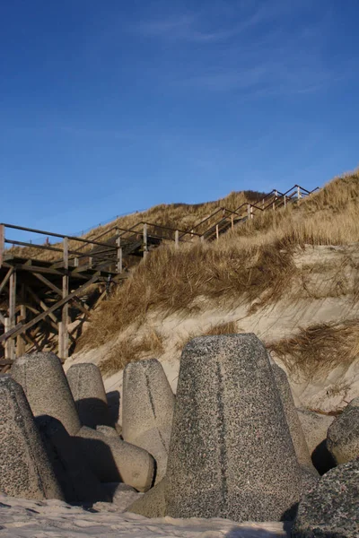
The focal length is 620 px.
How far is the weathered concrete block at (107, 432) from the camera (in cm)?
893.8
